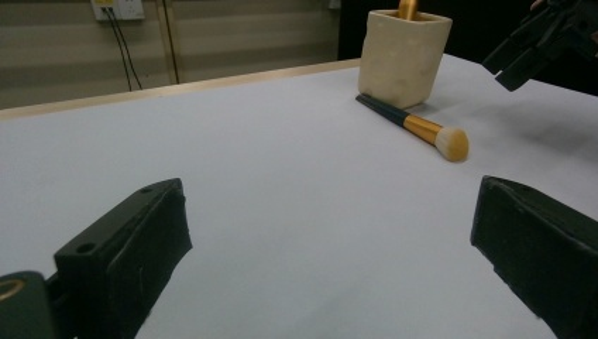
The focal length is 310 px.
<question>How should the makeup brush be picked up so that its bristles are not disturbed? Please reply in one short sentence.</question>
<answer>It should be grasped gently by its dark handle, keeping the gripper clear of the bristles.</answer>
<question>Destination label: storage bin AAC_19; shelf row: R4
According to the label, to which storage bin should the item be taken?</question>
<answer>Storage bin AAC_19</answer>
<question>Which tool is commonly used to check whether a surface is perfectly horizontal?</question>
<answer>A spirit level</answer>
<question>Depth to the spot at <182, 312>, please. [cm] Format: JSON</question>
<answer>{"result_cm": 16.4}</answer>
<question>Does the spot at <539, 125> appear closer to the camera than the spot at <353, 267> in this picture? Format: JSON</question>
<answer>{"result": false}</answer>
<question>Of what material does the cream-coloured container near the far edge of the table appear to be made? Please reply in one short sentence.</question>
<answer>It appears to be made of ceramic or a similar clay-like material.</answer>
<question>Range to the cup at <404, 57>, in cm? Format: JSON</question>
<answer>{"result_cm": 35.4}</answer>
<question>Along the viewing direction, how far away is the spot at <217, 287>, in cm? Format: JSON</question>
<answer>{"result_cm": 17.8}</answer>
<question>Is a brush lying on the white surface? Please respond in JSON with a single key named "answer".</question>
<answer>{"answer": "yes"}</answer>
